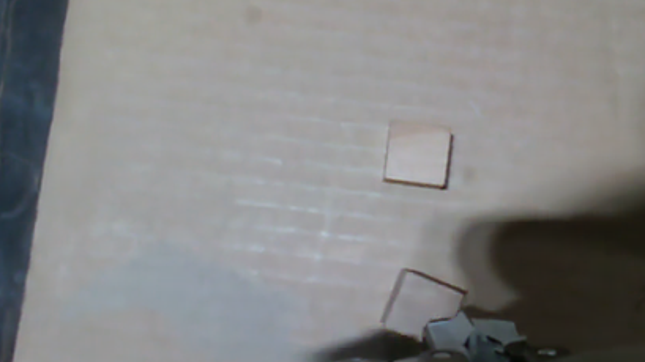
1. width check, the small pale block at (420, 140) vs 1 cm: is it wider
Yes.
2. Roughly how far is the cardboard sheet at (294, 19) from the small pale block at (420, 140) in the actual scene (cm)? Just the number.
6.6
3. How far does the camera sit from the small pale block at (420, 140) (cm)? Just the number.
23.4
